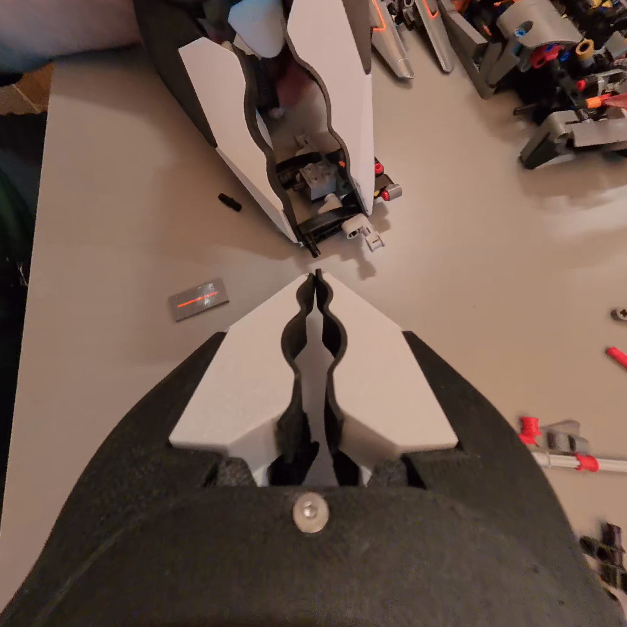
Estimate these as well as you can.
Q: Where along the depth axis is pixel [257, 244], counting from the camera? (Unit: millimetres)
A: 189 millimetres
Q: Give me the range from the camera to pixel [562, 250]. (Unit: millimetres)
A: 181 millimetres
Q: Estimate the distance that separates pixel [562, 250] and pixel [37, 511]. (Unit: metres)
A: 0.318 metres
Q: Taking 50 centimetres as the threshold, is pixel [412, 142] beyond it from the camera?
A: No
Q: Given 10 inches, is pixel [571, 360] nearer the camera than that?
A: Yes
